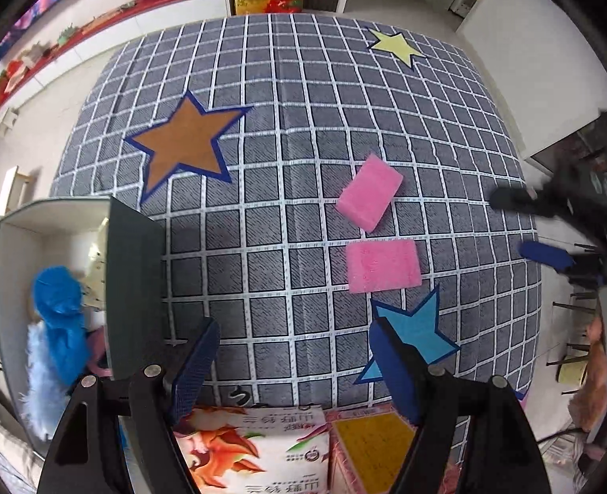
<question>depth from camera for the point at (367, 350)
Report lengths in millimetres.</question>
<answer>222 mm</answer>
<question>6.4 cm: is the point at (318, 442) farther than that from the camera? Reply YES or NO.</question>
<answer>YES</answer>
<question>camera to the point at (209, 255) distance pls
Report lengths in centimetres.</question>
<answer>22 cm</answer>
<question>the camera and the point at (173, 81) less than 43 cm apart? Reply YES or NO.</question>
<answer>YES</answer>
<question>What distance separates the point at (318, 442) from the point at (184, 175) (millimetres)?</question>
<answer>282 mm</answer>
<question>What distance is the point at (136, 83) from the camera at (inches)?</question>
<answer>9 in</answer>
